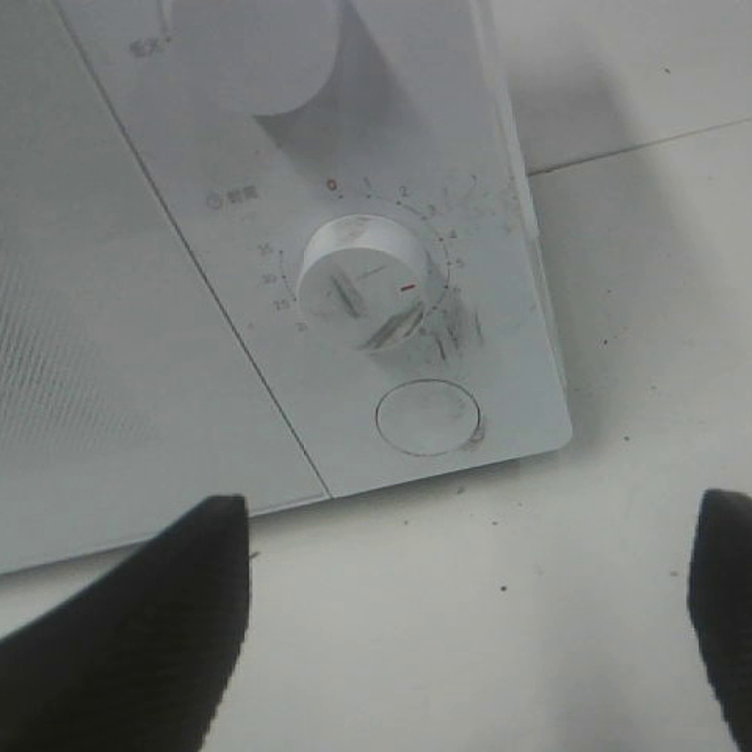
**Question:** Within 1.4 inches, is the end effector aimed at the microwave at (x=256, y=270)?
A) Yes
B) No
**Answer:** B

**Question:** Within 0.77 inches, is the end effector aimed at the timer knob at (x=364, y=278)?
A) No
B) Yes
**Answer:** A

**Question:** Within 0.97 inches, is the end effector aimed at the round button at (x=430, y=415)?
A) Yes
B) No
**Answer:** B

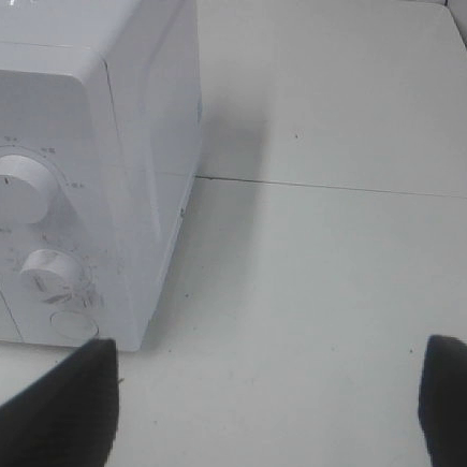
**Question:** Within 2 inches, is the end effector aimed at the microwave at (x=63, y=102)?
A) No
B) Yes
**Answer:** A

